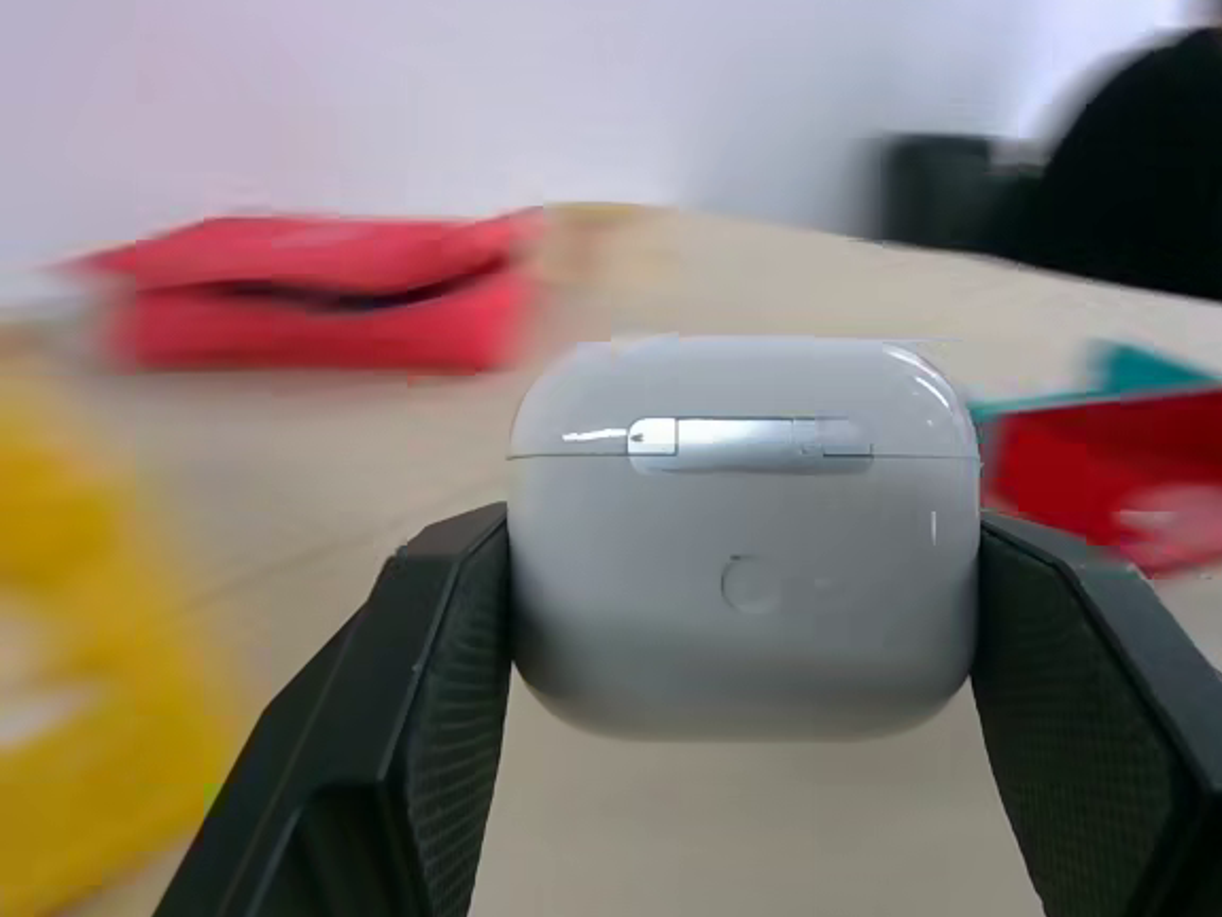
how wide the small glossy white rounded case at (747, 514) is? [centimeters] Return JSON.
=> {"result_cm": 4.8}
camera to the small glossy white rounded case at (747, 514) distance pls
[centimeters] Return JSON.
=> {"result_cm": 8.5}
